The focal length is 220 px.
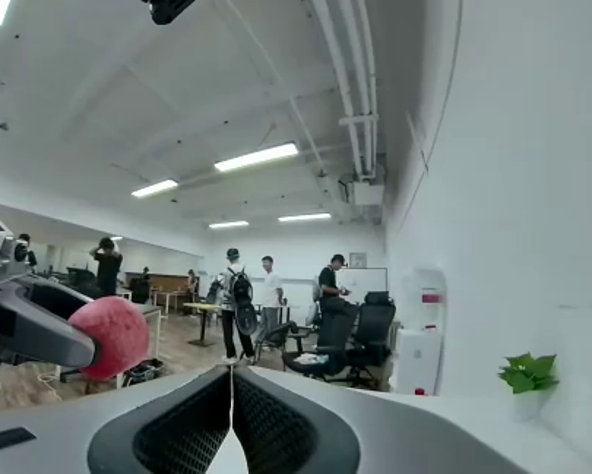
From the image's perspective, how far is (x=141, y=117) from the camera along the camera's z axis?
2.72 m

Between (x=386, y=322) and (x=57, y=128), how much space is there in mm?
5997

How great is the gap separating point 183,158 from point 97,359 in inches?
177.24

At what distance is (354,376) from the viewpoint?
231.8cm

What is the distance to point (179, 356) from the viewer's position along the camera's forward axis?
2.65m

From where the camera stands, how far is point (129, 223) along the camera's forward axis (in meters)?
4.03

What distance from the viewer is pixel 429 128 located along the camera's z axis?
1.62 meters

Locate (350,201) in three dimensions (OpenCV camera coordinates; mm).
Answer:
(1100, -721, 4526)

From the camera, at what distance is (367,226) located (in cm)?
597.4

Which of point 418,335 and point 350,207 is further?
point 350,207

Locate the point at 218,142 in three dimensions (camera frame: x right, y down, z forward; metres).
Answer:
(-1.279, -1.672, 3.512)

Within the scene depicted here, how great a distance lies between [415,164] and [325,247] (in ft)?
12.17

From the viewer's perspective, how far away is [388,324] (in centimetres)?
242.2

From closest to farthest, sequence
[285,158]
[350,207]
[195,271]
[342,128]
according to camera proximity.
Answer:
[342,128]
[285,158]
[195,271]
[350,207]

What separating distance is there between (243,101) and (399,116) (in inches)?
80.02

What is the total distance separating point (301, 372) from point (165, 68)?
150.28 inches

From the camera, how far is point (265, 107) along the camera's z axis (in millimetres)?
2946

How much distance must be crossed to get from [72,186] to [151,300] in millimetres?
3286

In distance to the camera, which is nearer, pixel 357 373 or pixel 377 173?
pixel 357 373

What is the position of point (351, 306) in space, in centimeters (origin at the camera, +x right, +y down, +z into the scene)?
(58.3, 69.6, 221.8)

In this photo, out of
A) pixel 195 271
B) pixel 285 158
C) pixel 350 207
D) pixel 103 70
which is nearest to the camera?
pixel 103 70

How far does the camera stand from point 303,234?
5778 millimetres

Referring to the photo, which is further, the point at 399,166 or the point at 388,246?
the point at 388,246
